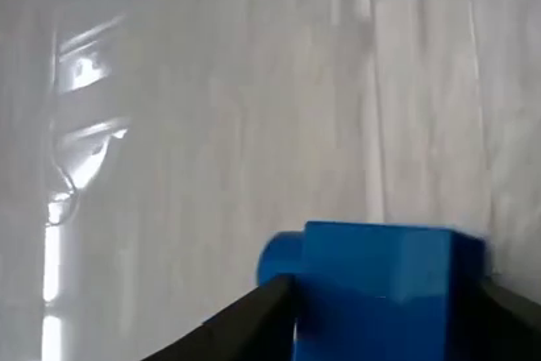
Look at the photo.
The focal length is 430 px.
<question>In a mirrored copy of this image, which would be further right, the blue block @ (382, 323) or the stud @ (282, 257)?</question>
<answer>The stud.</answer>
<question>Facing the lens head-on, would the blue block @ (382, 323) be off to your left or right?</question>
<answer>Left.</answer>
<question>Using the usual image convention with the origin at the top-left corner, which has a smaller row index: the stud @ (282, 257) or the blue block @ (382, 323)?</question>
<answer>The stud.</answer>
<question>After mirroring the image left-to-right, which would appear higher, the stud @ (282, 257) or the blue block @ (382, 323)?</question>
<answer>The stud.</answer>
